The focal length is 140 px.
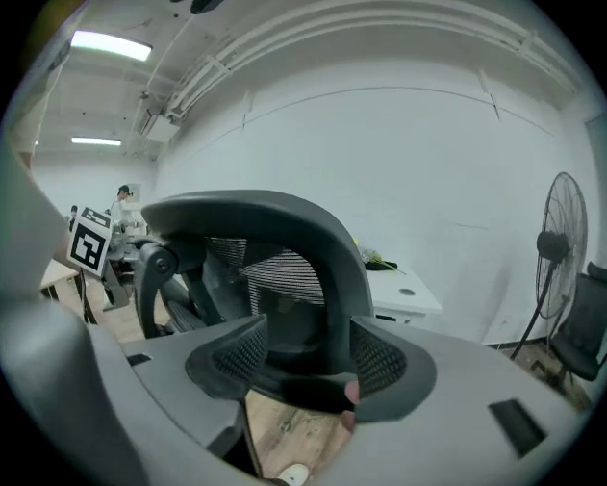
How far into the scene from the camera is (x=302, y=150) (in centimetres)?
125.4

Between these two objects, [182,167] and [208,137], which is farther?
[182,167]

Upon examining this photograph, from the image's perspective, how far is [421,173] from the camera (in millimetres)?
872

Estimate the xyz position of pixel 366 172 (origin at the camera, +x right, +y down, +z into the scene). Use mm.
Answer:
(500, -561, 1049)

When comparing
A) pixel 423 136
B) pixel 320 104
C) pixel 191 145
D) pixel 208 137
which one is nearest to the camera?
pixel 423 136

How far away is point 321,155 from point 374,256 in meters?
0.968

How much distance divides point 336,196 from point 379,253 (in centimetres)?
57.9

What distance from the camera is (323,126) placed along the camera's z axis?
114.6 centimetres

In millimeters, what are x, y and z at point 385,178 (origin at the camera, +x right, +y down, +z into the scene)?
(636, -500, 995)

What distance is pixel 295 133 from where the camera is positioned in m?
1.265

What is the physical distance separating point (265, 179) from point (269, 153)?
29.6cm

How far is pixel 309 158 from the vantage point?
123.3 centimetres

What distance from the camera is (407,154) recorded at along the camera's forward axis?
35.31 inches

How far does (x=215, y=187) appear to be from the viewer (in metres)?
1.848

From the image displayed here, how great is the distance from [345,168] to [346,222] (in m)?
0.454

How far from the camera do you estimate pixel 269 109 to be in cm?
137.5

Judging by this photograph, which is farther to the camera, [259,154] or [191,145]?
[191,145]

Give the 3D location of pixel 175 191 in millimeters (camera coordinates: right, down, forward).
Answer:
(-2839, -1119, 2536)

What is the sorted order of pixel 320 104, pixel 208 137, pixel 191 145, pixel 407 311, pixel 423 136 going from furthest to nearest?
1. pixel 191 145
2. pixel 208 137
3. pixel 320 104
4. pixel 423 136
5. pixel 407 311

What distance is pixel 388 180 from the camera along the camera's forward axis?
3.238ft

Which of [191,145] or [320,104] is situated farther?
[191,145]

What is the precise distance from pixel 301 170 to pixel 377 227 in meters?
0.838

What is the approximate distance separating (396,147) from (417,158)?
0.615 ft
